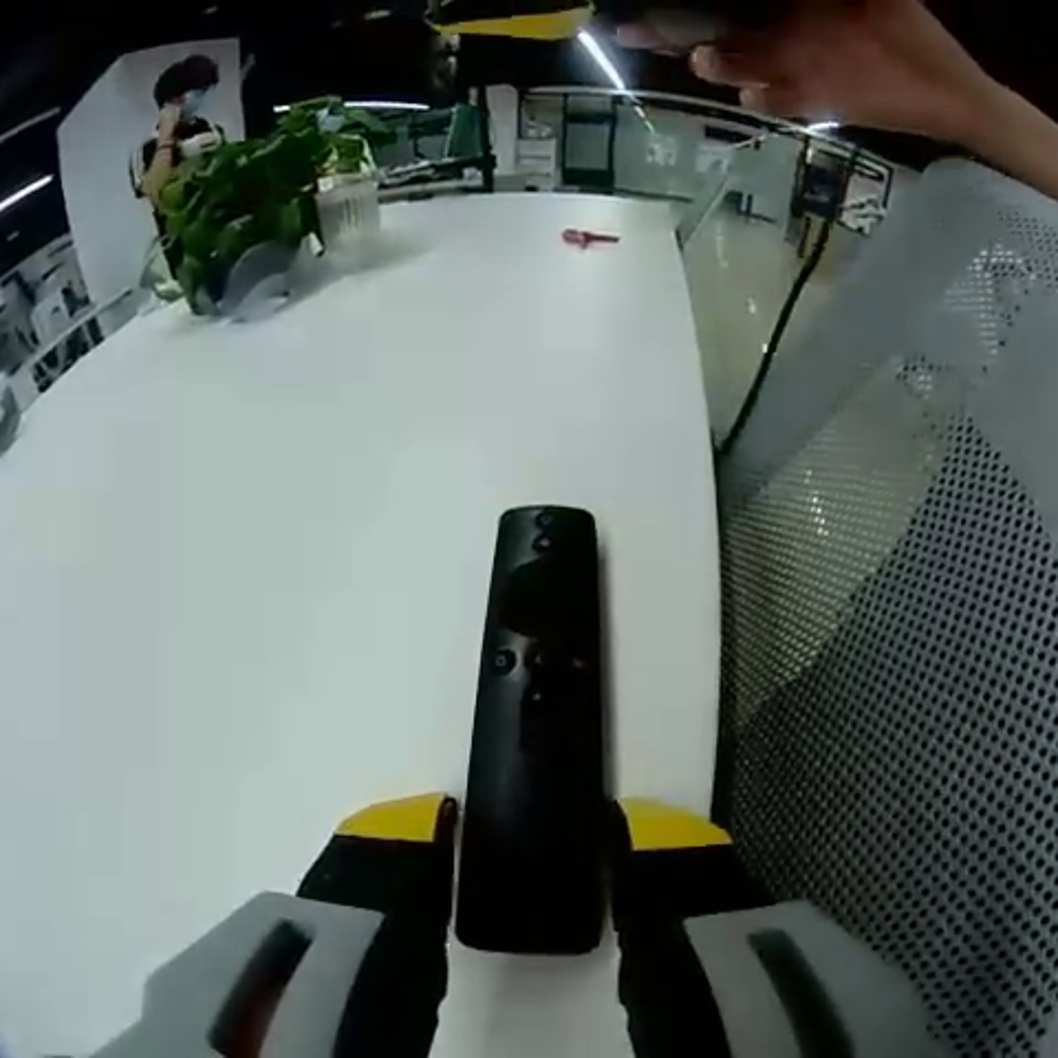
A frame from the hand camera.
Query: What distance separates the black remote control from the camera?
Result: approx. 10.2 cm
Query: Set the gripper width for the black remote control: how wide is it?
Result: approx. 3.4 cm
